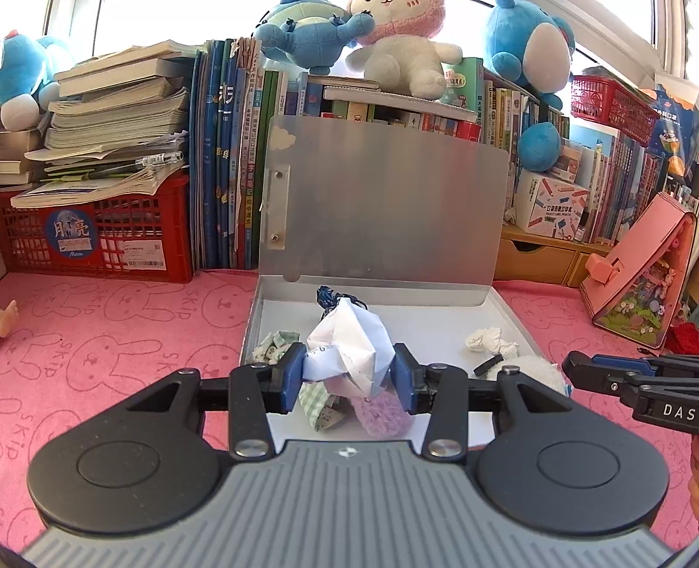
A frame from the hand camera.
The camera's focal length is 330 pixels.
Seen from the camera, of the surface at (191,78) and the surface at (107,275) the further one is the surface at (107,275).
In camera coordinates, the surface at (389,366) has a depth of 0.141 m.
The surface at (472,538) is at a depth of 0.035 m.
